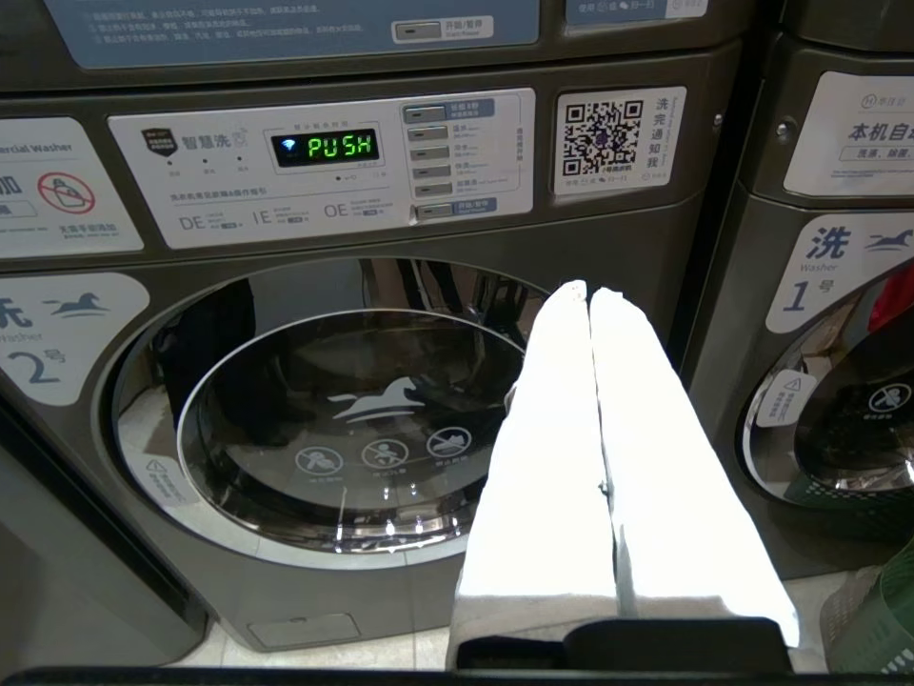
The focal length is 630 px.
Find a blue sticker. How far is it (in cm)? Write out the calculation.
Position in the image: (117, 31)
Opposite edges: (62, 34), (537, 34)
Apparent span = 537 - 62 = 475 px
Real span ≈ 28.6 cm
Depth = focal length · real span / apparent span = 630 · 28.6 / 475 = 37.9 cm
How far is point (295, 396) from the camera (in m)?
0.657
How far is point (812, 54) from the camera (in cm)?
48.1
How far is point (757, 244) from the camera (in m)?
0.611
